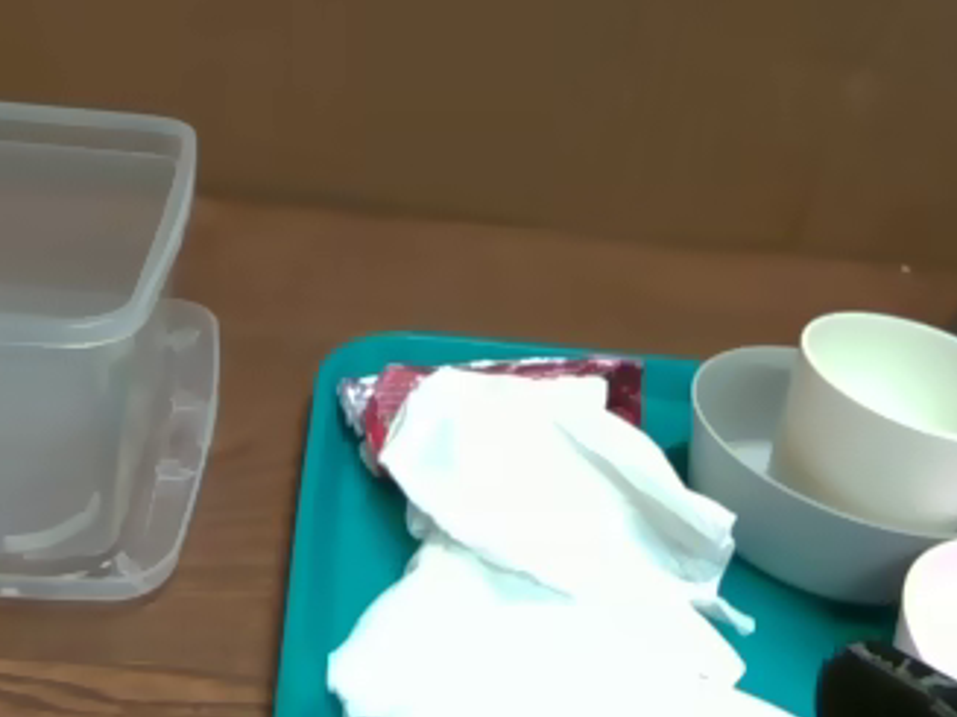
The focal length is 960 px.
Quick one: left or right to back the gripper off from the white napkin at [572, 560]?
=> left
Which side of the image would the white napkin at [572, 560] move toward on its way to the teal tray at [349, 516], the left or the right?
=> left
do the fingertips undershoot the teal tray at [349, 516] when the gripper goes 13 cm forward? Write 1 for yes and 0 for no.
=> 1
